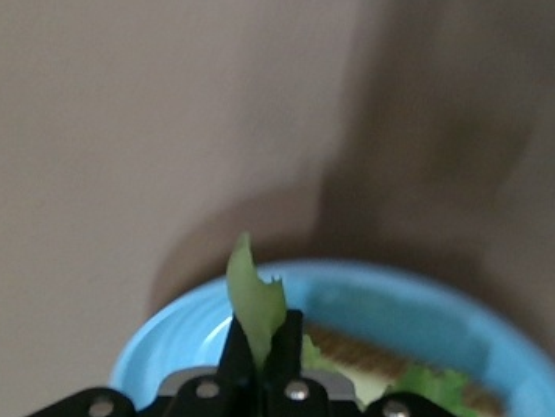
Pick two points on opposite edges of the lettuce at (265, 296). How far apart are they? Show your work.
Physical span ≈ 1.3 cm
Opposite edges: (233, 307), (284, 291)
Apparent span = √((284 - 233)² + (307 - 291)²) = 53 px
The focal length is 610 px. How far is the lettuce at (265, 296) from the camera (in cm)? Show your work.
Depth = focal length × physical span / apparent span = 610 × 1.3 / 53 = 15.0 cm
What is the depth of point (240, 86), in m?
0.213
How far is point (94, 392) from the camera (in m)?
0.113
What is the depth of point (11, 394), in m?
0.317
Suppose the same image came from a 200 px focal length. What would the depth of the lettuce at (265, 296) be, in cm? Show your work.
Depth = focal length × physical span / apparent span = 200 × 1.3 / 53 = 4.9 cm
